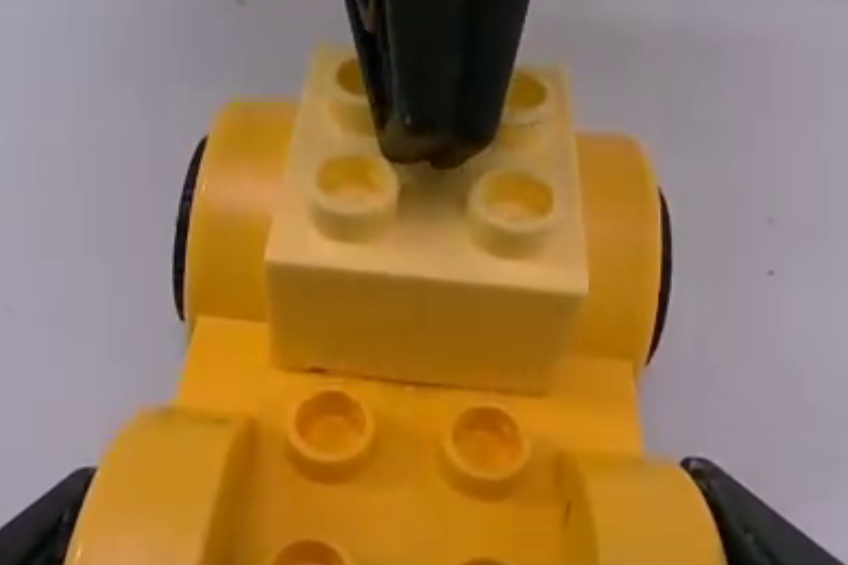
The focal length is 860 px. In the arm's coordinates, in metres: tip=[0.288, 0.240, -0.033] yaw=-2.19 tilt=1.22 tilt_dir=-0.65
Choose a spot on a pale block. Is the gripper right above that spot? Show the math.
Pale block: at (424, 308)
Where the gripper would land: (388, 513)
Offset right in the picture ≈ 0.002 m
Offset up in the picture ≈ 0.011 m
Picture right, in the arm's axes = (cos(yaw), sin(yaw)) = (cos(-2.19), sin(-2.19)) = (-0.580, -0.814)
Picture up, in the arm's axes = (-sin(yaw), cos(yaw)) = (0.814, -0.580)
Move = offset right × picture right + offset up × picture up = 0.002 × (-0.580, -0.814) + 0.011 × (0.814, -0.580) = (0.008, -0.008) m
Goal = tip + move = (0.288, 0.240) + (0.008, -0.008) = (0.296, 0.232) m
Length of the move = √(0.008² + (-0.008)²) = 0.011 m
Lined up (within 0.02 m)? 0.011 < 0.02, so yes
